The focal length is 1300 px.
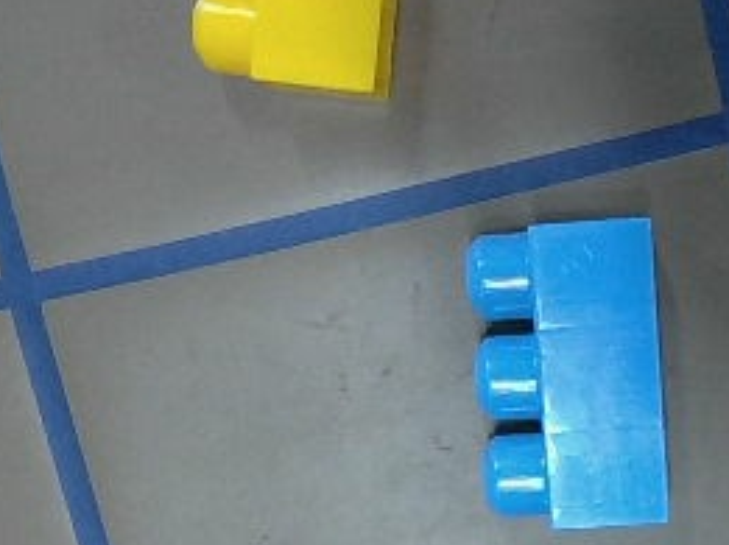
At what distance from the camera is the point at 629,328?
0.388 metres

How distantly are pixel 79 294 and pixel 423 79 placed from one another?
0.433ft

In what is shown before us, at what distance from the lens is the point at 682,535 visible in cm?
42.0

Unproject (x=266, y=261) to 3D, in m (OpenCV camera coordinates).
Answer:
(-0.031, -0.003, 0.435)

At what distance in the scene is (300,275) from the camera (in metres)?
0.434

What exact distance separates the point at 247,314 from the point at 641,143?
140mm

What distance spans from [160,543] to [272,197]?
0.401 feet

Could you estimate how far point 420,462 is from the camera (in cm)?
43.1

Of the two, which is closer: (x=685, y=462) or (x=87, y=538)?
(x=685, y=462)

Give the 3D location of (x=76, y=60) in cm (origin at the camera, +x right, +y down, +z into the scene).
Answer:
(-8.9, -6.6, 44.0)

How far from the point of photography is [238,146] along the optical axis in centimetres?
43.4

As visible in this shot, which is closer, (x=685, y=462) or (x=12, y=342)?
(x=685, y=462)

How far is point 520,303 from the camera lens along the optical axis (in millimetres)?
401

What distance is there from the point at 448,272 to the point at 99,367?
0.391 ft

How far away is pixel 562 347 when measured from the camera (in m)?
0.391

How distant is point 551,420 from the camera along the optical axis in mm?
393

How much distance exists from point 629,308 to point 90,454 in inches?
7.35

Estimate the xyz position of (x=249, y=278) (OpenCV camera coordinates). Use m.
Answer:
(-0.037, 0.002, 0.436)

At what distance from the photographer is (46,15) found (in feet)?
1.447

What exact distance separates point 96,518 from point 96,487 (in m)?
0.010
